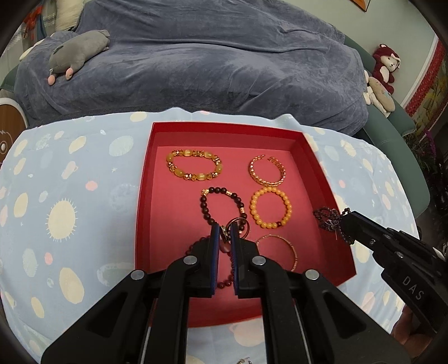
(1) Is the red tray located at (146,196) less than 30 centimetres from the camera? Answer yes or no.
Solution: yes
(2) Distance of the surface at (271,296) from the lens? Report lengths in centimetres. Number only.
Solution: 5.4
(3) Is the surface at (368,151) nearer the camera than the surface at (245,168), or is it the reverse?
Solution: surface at (245,168)
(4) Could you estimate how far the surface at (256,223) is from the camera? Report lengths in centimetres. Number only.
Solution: 21.6
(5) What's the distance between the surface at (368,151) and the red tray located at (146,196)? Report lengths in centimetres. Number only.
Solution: 61.5
